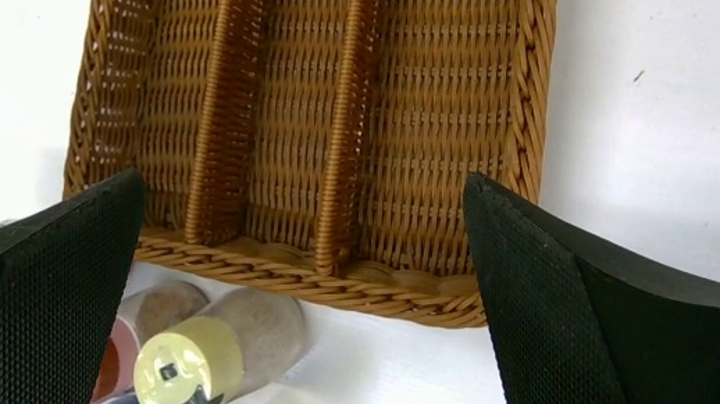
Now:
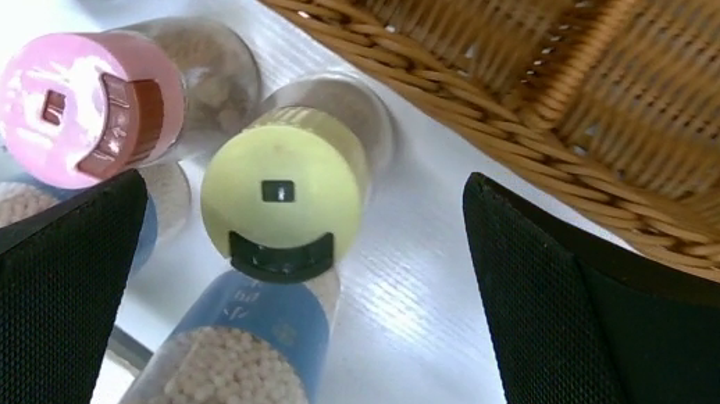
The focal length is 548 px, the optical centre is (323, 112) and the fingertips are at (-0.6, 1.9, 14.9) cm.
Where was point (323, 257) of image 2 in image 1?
[200, 402]
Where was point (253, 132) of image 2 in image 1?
[148, 344]
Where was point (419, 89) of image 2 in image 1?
[255, 279]
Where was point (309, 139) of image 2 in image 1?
[171, 337]
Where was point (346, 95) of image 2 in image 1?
[238, 297]
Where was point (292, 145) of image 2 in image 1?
[165, 343]
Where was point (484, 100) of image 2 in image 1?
[294, 269]
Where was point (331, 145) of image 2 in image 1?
[184, 335]
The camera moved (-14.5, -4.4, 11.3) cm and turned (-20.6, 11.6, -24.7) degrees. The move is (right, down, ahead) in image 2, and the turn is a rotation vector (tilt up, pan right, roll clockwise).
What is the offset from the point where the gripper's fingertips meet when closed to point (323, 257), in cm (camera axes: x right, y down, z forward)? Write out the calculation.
Match in image 1: (200, 402)
Lens distortion: small
Without the rotation = (200, 402) rotated by (20.6, -11.6, 24.7) degrees = (27, 103)
Disparity in x = 27 − 323 = -296 px
Pixels from centre = 27 − 323 = -296 px
Depth = (focal length × move right − pixels from centre × move ahead) ÷ disparity = (548 × (-14.5) − (-296) × 11.3) ÷ (-296) = (-7946 − (-3344.8)) ÷ (-296) = -4601.2 ÷ (-296) = 15.5 cm
Right of the camera = (x − centre x) × depth ÷ focal length = (323 − 323) × 15.5 ÷ 548 = 0.0 cm
Down from the camera = (y − centre y) × depth ÷ focal length = (257 − 112) × 15.5 ÷ 548 = 4.1 cm
Offset = (right, down, depth) − fingertips = (0.0, 4.1, 15.5) − (-0.6, 1.9, 14.9) = (0.6, 2.2, 0.6) cm
Would closing now pinch that exact spot? no
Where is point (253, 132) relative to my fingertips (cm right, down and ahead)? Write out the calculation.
Match in image 1: (148, 344)
Lens distortion: small
Without the rotation = (148, 344) rotated by (20.6, -11.6, 24.7) degrees = (-13, 32)
Disparity in x = -13 − 253 = -266 px
Pixels from centre = -13 − 323 = -336 px
Depth = (focal length × move right − pixels from centre × move ahead) ÷ disparity = (548 × (-14.5) − (-336) × 11.3) ÷ (-266) = (-7946 − (-3796.8)) ÷ (-266) = -4149.2 ÷ (-266) = 15.6 cm
Right of the camera = (x − centre x) × depth ÷ focal length = (253 − 323) × 15.6 ÷ 548 = -2.0 cm
Down from the camera = (y − centre y) × depth ÷ focal length = (132 − 112) × 15.6 ÷ 548 = 0.6 cm
Offset = (right, down, depth) − fingertips = (-2.0, 0.6, 15.6) − (-0.6, 1.9, 14.9) = (-1.4, -1.3, 0.7) cm
Would closing now pinch that exact spot? maybe
